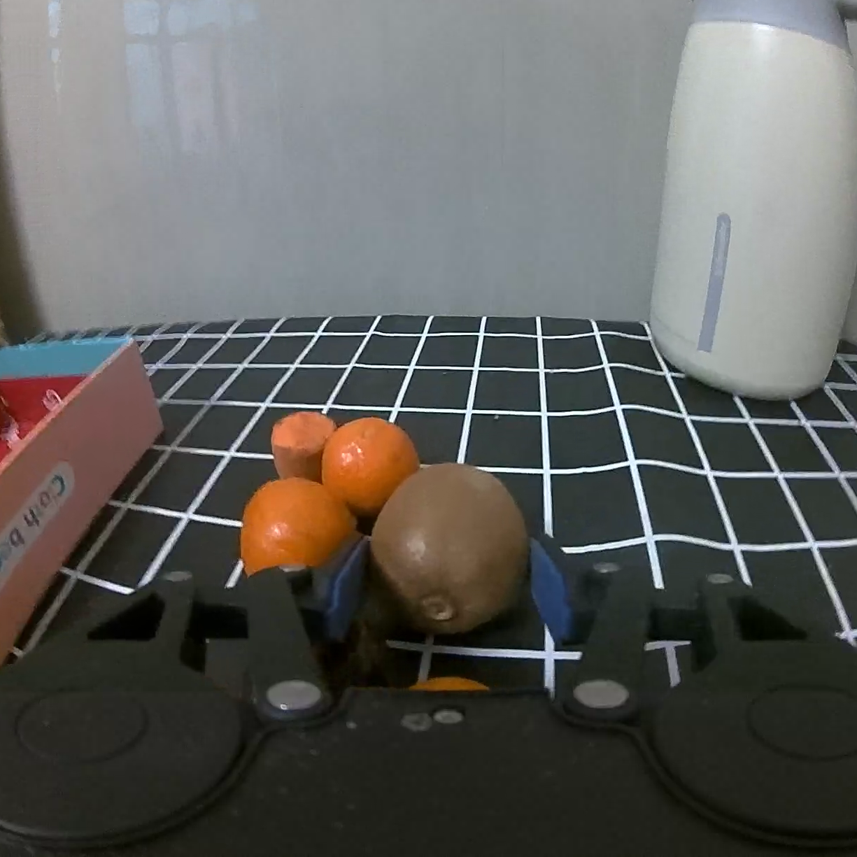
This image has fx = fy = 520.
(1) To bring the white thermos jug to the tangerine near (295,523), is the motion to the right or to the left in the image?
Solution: left
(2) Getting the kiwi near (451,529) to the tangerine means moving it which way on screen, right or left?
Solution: left
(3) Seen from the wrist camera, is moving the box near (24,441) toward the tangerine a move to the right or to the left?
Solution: right
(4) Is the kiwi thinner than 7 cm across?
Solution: yes
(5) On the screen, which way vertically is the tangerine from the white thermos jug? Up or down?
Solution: down
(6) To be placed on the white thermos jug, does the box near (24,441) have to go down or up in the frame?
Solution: up
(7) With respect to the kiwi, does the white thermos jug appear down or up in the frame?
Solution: up
